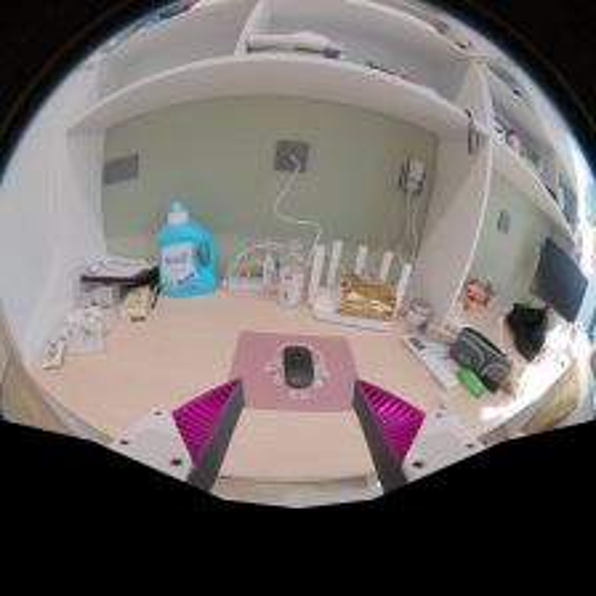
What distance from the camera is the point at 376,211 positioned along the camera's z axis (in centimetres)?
66.4

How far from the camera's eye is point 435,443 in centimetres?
7.0

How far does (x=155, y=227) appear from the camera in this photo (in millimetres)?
651

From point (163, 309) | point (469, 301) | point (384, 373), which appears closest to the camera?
point (384, 373)

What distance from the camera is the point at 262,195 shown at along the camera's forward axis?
2.068 feet

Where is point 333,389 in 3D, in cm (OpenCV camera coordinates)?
(6.9, 18.0, 42.5)

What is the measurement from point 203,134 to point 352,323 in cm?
69.7

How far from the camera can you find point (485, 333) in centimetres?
64.2

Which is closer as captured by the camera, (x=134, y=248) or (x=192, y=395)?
(x=192, y=395)

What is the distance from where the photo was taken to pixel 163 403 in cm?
33.7

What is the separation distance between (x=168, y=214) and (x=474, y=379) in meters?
0.905

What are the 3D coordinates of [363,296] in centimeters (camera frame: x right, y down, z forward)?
(16.8, -0.2, 59.0)

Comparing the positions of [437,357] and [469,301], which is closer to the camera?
[437,357]

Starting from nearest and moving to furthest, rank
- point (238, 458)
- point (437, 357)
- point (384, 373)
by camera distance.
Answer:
point (238, 458), point (384, 373), point (437, 357)

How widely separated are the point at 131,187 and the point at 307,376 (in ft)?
2.613

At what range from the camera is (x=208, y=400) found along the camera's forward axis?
121 mm

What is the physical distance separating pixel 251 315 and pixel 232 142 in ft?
1.641

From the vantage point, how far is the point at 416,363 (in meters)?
0.505

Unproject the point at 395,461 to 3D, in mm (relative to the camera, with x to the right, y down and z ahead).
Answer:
(39, 65, 69)

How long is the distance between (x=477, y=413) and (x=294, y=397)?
1.416 feet

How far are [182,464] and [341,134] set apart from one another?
73.4 cm

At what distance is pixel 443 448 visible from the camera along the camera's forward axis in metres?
0.065

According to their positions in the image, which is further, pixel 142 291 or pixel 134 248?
pixel 134 248
